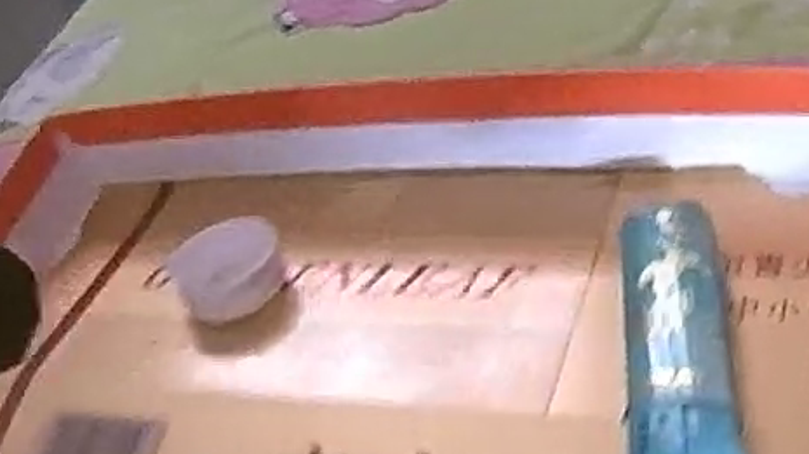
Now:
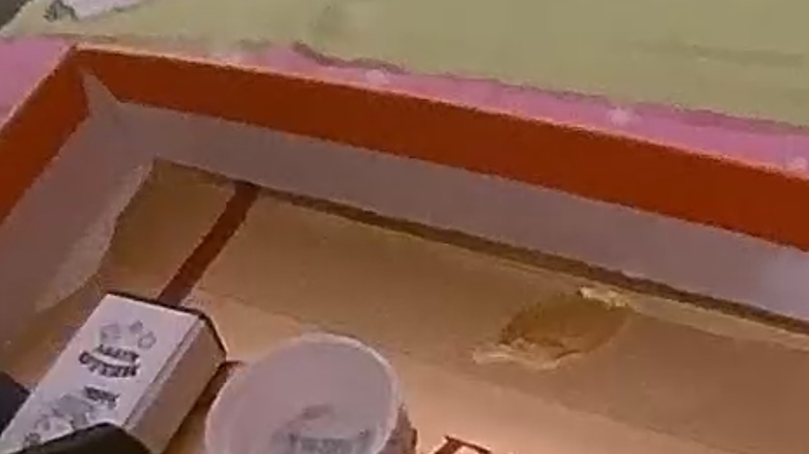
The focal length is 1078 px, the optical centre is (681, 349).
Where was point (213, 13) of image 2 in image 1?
[117, 105]
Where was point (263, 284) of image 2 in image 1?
[186, 227]
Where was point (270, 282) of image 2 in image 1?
[191, 225]
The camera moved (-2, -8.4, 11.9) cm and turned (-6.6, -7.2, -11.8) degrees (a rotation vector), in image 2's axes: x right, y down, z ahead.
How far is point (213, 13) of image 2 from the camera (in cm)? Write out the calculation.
Match in image 1: (117, 105)
Lens distortion: too large to triangulate
Depth by eye ≈ 24.3 cm
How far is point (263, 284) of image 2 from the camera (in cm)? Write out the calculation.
Match in image 1: (186, 227)
Lens distortion: too large to triangulate
Depth by eye ≈ 18.4 cm
